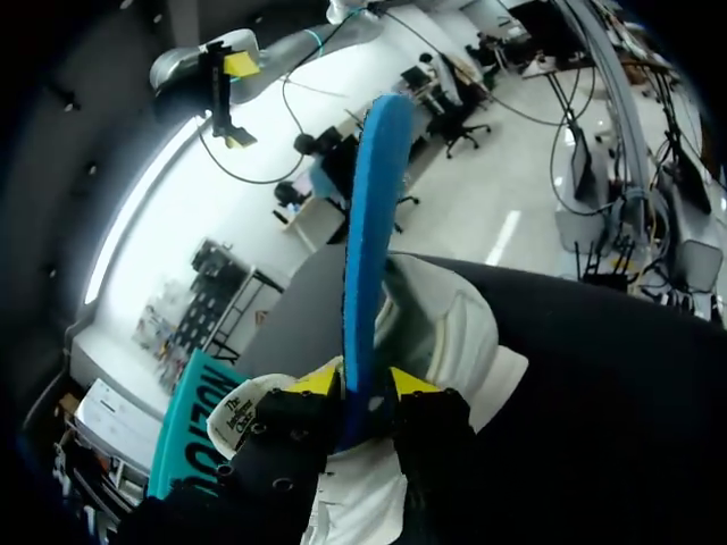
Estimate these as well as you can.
- Let me know the depth of point (231, 274).
- 2.27 metres
- Estimate the distance between the camera and point (274, 246).
- 2.77 metres
- The insole seen at (364, 227) vs the shoe seen at (449, 329): is the first one nearer the camera?
- Yes
- What's the range from the camera to point (212, 293)?
- 2.23 metres
